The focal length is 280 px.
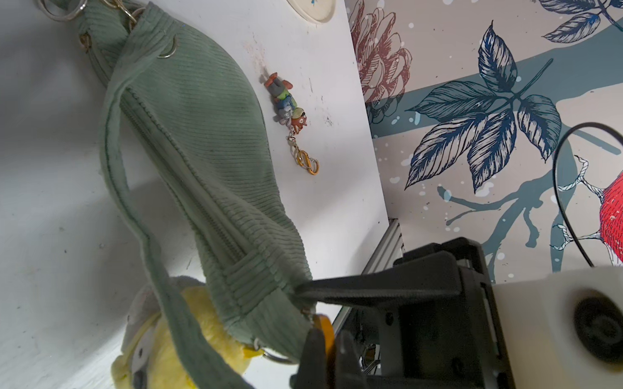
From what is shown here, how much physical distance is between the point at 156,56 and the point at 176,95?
0.03m

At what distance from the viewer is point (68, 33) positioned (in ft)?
0.65

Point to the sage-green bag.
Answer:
(205, 135)

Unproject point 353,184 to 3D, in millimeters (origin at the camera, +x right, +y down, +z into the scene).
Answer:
(85, -19, 548)

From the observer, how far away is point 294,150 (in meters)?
0.40

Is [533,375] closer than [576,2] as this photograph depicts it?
Yes

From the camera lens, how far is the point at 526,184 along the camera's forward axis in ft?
1.90

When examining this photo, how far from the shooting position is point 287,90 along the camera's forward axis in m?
0.36

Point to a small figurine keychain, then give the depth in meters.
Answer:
(290, 114), 0.374 meters

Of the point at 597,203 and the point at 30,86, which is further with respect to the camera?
the point at 597,203

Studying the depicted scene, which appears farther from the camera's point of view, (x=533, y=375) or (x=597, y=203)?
(x=597, y=203)

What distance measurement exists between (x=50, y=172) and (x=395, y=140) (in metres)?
0.65

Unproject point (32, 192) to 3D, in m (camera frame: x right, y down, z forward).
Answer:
(-0.164, -0.002, 0.178)

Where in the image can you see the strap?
(124, 183)

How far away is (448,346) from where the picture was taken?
5.44 inches

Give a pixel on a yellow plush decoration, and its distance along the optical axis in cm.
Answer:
(167,355), 13.0 cm

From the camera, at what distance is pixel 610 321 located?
7.9cm

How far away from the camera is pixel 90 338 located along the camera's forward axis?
0.20 m

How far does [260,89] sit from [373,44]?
42.7 cm

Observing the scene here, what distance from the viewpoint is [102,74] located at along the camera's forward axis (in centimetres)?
20.1

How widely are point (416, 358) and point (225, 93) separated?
0.24m
